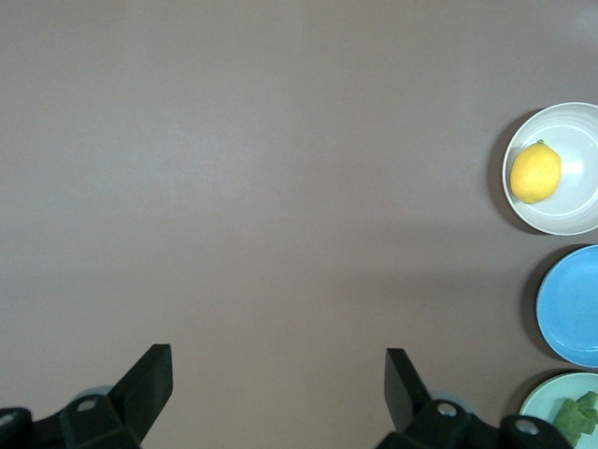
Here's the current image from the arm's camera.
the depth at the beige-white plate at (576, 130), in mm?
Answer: 550
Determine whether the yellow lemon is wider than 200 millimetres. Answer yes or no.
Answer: no
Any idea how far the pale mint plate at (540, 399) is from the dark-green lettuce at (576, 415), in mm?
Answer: 63
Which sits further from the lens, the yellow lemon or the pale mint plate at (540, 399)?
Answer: pale mint plate
